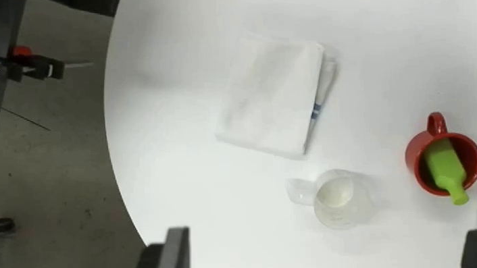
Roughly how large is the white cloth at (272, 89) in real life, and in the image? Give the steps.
Physical size ≈ 18.0 cm
Edge pixels: (258, 149), (285, 40)
Size in pixels = sqrt((285 - 258)^2 + (149 - 40)^2) = 112 px
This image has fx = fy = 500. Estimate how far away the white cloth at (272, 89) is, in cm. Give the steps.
Distance = focal length * physical size / size in pixels = 500 * 18.0 / 112 = 80.4 cm
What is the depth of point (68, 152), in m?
2.029
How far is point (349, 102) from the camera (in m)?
0.797
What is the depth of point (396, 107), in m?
0.792
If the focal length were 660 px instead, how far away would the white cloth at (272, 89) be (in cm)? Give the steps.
Distance = focal length * physical size / size in pixels = 660 * 18.0 / 112 = 106.1 cm
